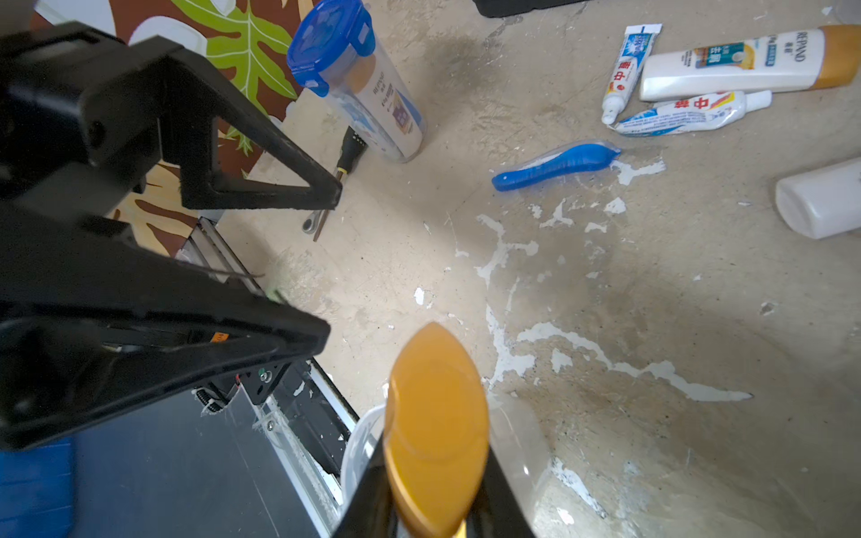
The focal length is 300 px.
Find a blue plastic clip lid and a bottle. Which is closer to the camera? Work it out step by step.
Blue plastic clip lid: pixel (336, 27), depth ≈ 26.1 cm
Bottle: pixel (731, 70), depth ≈ 22.3 cm
Comparison: 22.3 < 26.1
Answer: bottle
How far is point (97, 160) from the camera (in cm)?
9.4
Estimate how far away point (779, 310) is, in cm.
19.0
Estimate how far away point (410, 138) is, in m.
0.359
